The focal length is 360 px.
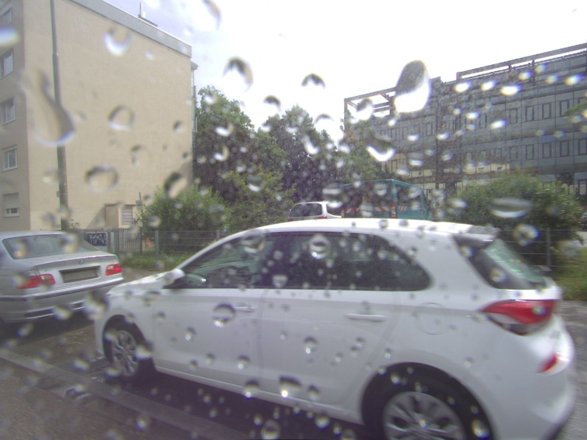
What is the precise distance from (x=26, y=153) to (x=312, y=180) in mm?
26920

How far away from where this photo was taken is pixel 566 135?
120ft

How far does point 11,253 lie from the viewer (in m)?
4.76

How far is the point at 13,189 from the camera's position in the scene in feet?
70.9

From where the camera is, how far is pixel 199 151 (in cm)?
3025

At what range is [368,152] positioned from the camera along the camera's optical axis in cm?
1052

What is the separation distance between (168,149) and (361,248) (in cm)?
2870

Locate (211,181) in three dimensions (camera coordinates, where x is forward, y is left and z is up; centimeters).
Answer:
(2987, 685, 306)

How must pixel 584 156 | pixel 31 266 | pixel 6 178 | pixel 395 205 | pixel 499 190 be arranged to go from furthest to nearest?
pixel 584 156
pixel 6 178
pixel 395 205
pixel 499 190
pixel 31 266

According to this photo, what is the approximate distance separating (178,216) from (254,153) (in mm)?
21415

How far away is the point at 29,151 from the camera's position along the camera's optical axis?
66.6 ft

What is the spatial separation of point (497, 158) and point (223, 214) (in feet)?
118

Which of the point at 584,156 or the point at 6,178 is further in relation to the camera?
the point at 584,156

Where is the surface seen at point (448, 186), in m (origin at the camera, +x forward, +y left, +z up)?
(42.37, -17.95, 3.67)

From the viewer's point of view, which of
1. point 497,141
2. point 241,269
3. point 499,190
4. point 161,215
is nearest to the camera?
point 241,269

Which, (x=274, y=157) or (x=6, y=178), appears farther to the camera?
(x=274, y=157)

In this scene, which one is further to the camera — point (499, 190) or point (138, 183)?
point (138, 183)

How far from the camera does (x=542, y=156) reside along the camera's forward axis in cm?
3760

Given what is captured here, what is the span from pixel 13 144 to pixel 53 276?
22.4m

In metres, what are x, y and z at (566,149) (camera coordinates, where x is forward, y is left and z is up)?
(36.34, -26.71, 6.58)

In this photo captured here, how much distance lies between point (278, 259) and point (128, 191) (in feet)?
84.7

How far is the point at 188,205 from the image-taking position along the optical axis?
1290 cm

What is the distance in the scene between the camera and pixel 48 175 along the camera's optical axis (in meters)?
21.1
